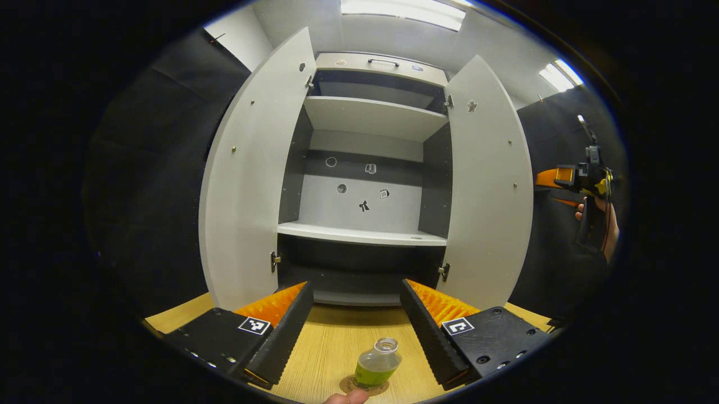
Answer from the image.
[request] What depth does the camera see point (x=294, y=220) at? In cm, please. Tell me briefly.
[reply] About 61.3 centimeters from the camera.
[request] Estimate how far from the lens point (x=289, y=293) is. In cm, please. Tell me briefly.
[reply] Around 11.8 centimeters.
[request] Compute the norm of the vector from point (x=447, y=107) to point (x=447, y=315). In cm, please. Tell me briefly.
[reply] Straight line: 62.4 centimeters.
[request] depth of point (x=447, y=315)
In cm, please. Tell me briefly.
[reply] It's about 8.0 centimeters away.
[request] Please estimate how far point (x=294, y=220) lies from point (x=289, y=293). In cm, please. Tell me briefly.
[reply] Looks like 52.7 centimeters.
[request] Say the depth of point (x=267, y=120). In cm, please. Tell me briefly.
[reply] Its depth is about 26.8 centimeters.
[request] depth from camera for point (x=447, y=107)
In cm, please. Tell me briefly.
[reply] Estimated at 45.4 centimeters.
